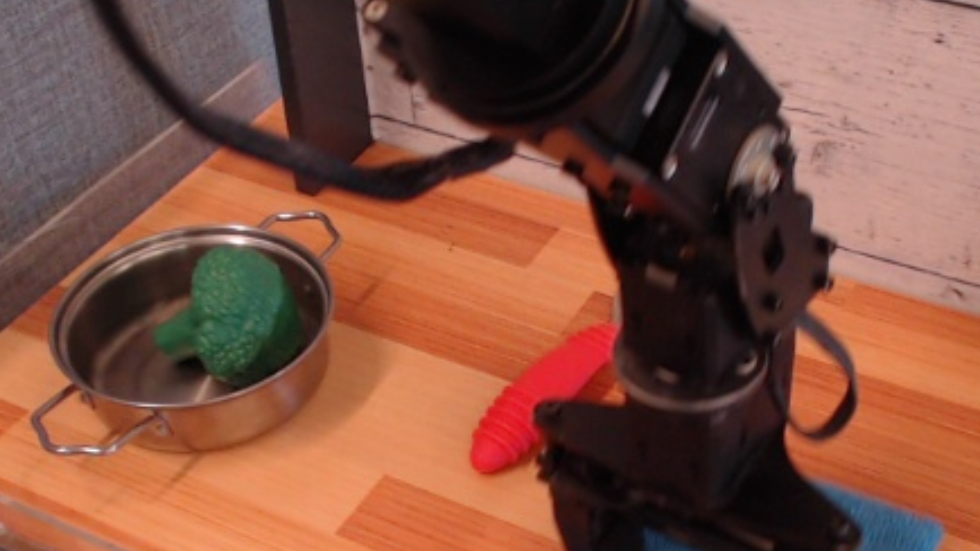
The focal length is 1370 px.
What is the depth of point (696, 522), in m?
0.40
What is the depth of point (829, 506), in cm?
37.5
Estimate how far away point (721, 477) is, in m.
0.37
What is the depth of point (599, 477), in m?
0.41
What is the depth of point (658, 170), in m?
0.27
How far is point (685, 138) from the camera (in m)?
0.27
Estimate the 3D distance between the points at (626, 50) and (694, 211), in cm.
6.4
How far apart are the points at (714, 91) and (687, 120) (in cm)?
0.9
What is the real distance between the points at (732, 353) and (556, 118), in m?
0.12
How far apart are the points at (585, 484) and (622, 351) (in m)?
0.06
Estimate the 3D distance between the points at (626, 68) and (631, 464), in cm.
16.5
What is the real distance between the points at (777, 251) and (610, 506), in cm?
11.5
